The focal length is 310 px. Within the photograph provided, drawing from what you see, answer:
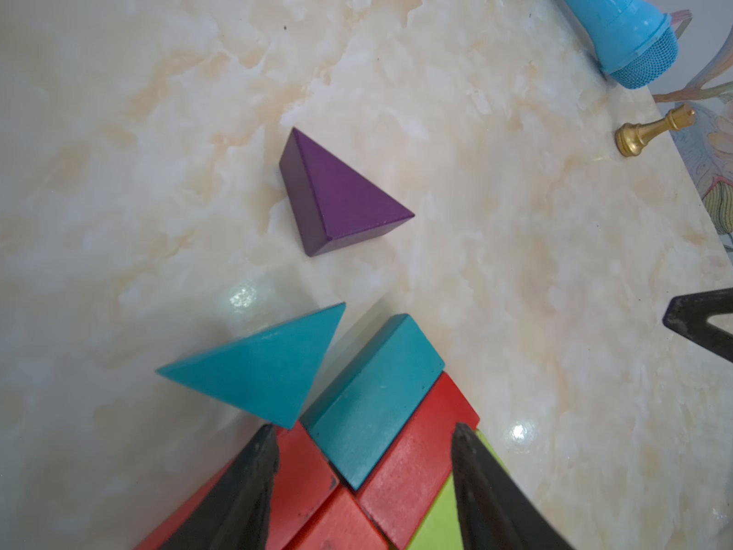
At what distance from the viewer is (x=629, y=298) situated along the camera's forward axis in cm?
24.9

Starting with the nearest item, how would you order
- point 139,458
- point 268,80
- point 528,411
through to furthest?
point 139,458 → point 268,80 → point 528,411

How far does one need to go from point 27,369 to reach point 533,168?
0.270 metres

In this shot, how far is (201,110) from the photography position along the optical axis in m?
0.125

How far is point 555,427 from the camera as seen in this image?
189mm

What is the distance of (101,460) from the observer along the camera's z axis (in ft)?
0.319

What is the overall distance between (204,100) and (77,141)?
0.150 feet

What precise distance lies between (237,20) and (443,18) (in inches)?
5.30

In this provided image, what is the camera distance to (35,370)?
0.093 meters

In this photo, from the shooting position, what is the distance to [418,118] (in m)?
0.176

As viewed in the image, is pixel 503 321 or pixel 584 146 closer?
pixel 503 321

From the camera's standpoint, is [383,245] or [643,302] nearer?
[383,245]

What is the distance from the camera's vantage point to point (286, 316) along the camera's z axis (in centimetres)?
12.8

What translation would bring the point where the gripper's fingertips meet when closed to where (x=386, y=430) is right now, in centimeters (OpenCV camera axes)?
(0.8, 1.0, 2.8)

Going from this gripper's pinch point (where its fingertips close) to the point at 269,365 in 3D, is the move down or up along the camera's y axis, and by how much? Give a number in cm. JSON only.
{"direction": "up", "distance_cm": 2.3}

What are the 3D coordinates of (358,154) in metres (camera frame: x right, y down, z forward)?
(-0.004, -0.057, 0.155)

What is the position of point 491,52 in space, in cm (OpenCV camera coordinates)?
(8.9, -14.8, 21.6)

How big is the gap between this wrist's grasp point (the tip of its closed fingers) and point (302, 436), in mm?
27

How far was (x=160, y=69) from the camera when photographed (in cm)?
12.0

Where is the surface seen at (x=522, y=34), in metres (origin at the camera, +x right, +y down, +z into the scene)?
(0.121, -0.176, 0.236)

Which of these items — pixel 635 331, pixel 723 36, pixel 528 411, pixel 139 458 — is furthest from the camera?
pixel 723 36

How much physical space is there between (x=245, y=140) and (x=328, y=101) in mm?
47

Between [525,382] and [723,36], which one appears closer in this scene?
[525,382]

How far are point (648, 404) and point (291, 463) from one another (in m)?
0.277

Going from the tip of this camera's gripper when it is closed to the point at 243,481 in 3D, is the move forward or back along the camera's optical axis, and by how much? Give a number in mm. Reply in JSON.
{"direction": "back", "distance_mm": 24}

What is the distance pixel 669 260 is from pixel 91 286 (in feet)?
1.377

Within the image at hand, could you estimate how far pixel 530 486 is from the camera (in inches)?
6.81
